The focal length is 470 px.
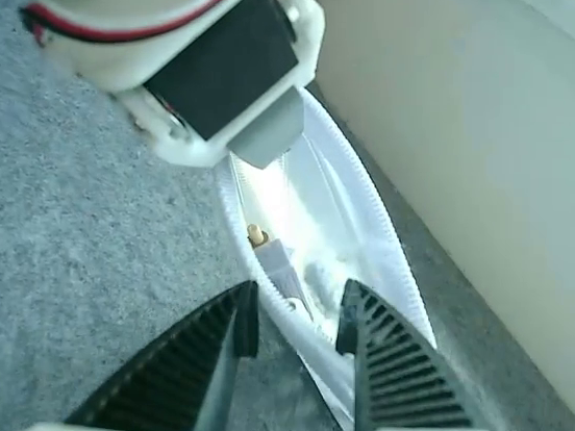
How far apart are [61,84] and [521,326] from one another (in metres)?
0.488

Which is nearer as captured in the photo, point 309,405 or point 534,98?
point 309,405

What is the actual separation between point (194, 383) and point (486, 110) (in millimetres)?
487

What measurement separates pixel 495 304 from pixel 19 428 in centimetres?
44.0

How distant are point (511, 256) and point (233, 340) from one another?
0.438m

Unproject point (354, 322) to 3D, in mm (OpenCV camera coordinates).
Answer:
(16, 26, 113)

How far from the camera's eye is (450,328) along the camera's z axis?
0.433 meters

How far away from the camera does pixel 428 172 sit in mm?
554

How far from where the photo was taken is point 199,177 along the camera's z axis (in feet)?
1.333

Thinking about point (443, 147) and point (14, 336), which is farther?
point (443, 147)

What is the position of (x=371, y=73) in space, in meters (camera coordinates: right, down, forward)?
(0.112, -0.189, 0.621)

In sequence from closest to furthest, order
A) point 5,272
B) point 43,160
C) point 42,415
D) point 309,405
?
point 42,415 → point 5,272 → point 309,405 → point 43,160

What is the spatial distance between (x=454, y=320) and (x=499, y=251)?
9.8 centimetres

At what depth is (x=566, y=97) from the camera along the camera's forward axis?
0.435 m

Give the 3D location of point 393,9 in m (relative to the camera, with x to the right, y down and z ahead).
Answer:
(0.134, -0.260, 0.590)

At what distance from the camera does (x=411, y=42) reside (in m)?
0.569

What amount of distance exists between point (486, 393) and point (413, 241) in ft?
0.561

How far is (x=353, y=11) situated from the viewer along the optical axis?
2.115 ft

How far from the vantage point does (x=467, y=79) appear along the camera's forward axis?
513mm

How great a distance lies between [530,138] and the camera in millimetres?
462

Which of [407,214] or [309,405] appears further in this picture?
[407,214]

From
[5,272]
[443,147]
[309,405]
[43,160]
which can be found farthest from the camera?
[443,147]

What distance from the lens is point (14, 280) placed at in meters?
0.260
